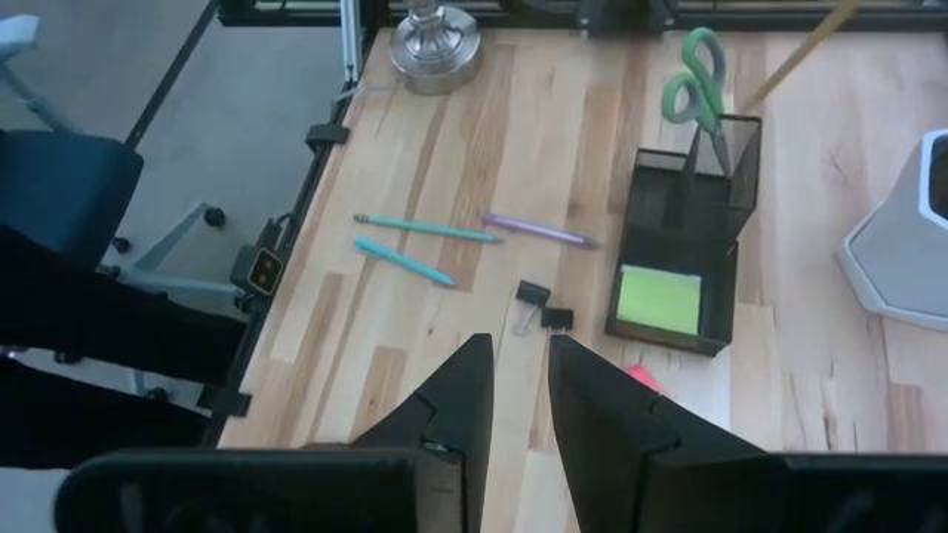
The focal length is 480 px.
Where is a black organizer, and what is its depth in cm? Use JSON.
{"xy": [692, 200], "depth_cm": 48.3}
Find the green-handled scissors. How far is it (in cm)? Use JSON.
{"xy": [702, 83], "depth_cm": 40.9}
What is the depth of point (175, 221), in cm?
176.5
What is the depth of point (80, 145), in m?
1.17
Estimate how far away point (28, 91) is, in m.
1.17
